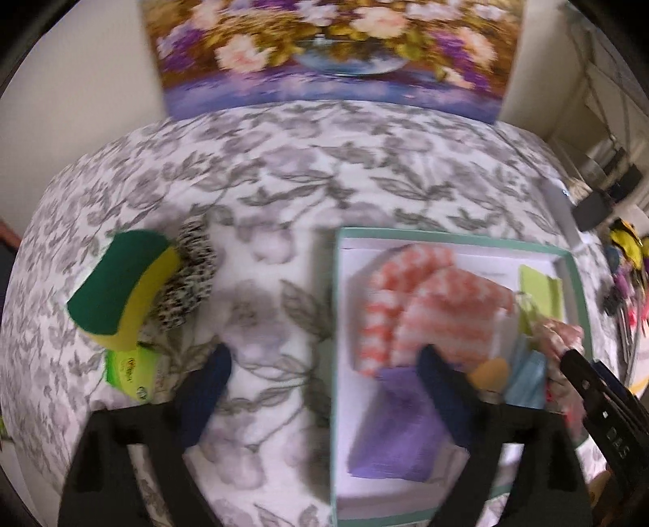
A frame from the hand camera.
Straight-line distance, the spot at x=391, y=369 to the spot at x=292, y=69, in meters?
0.400
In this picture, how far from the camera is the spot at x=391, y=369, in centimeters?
15.8
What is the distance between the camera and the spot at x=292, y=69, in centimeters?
27.0
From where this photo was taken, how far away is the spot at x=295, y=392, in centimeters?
17.3
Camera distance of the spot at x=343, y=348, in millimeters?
182
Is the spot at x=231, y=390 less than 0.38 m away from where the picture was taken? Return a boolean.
True
